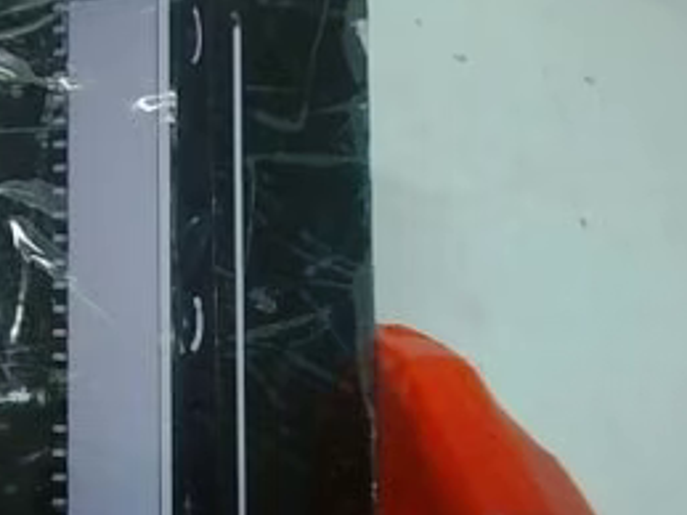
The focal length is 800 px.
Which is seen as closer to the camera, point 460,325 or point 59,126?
point 59,126

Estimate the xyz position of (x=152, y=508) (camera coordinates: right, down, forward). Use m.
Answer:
(-0.023, 0.031, 0.096)

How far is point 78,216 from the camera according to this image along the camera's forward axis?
107 millimetres

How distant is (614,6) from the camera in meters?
0.269

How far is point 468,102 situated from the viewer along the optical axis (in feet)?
0.733

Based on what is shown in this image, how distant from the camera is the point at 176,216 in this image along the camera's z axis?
0.357 ft

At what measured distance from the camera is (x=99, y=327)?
10.3 centimetres

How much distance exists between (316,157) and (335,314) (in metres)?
0.022

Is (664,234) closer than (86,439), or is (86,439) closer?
(86,439)

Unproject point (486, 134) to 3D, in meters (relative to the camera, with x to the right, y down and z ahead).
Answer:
(0.033, -0.029, 0.219)

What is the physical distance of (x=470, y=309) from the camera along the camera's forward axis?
18.4cm

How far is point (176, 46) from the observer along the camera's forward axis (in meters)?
0.116

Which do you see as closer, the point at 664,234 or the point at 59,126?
the point at 59,126

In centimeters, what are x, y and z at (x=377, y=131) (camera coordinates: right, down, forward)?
(0.7, -2.9, 20.7)

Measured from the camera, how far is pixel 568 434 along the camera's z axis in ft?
0.566

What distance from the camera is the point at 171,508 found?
97 mm

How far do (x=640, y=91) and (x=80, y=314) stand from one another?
0.189 meters

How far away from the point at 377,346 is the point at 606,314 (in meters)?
0.097

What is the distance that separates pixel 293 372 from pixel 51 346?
0.033 m

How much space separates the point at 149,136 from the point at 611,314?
0.123m

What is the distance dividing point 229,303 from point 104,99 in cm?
3.3
